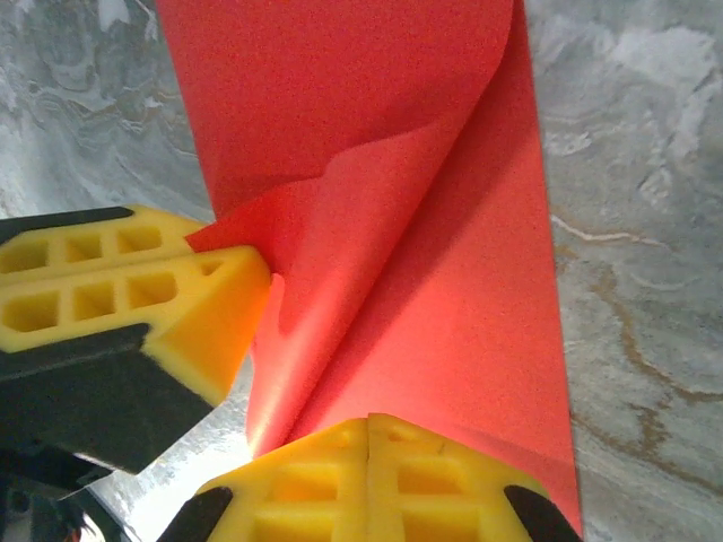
Question: Report the depth value at the spot at (660, 309). (in inches)
Answer: 2.7 inches

Question: If you stretched a string from the spot at (660, 309) straight to the spot at (158, 164), how long would it be? (in inches)
Answer: 6.0 inches

Question: 2 inches: is the spot at (575, 124) farther than that from the camera? Reply YES or NO.
Answer: YES

Question: Which one is more distant from the lens: the spot at (158, 164) or the spot at (362, 442)?
Answer: the spot at (158, 164)

Question: Where along the depth axis is the spot at (324, 457), counting from the camera? (in inches)
Answer: 2.8 inches

Question: Estimate how far from the lens the spot at (75, 338) is. (in inches)
Answer: 3.5 inches

Question: what is distance of the spot at (0, 395) to the camera
(in inches)
Answer: 3.2 inches

